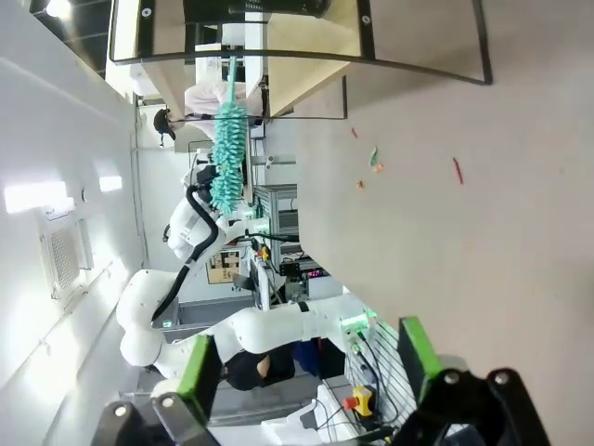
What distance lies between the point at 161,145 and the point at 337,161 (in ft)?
18.09

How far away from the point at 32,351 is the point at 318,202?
235.2 centimetres

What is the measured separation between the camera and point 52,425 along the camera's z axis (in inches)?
66.67

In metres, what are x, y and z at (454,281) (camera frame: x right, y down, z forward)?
(0.205, 0.067, 0.403)

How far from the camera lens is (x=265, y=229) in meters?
2.40

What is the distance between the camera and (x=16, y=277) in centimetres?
173.2

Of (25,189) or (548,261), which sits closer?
(548,261)

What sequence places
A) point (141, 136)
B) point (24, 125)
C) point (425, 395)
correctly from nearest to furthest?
point (425, 395) < point (24, 125) < point (141, 136)

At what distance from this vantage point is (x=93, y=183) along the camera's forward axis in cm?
340.2

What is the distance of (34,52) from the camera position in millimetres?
1864

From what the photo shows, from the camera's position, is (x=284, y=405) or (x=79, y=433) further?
(x=284, y=405)

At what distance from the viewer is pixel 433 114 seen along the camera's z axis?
406mm

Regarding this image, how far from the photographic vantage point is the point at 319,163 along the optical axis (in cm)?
87.1

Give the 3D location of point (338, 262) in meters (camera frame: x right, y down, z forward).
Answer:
(0.100, 0.080, 0.811)

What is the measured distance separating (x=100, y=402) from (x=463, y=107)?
368.9 cm

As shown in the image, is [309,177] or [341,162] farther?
[309,177]

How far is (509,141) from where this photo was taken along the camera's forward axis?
0.29 m

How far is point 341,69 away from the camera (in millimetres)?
304

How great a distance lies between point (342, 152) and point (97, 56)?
5.36 m

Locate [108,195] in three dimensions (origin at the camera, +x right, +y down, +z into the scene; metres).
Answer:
(-2.487, -0.446, 3.912)

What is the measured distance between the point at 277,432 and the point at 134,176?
5.30m

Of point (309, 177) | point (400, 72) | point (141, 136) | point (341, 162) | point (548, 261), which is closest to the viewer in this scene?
point (548, 261)

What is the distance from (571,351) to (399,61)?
0.45 meters
